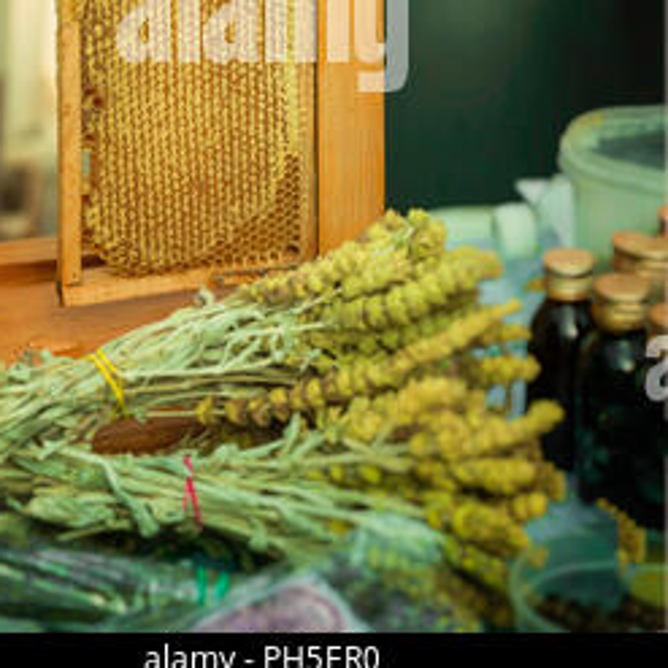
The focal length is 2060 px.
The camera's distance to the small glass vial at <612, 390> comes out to 97.0 cm.
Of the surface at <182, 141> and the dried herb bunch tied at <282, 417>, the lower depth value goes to the dried herb bunch tied at <282, 417>.
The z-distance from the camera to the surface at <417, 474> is 91.2 cm.
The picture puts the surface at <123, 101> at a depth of 119.0 cm.
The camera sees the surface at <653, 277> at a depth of 97.8 cm.
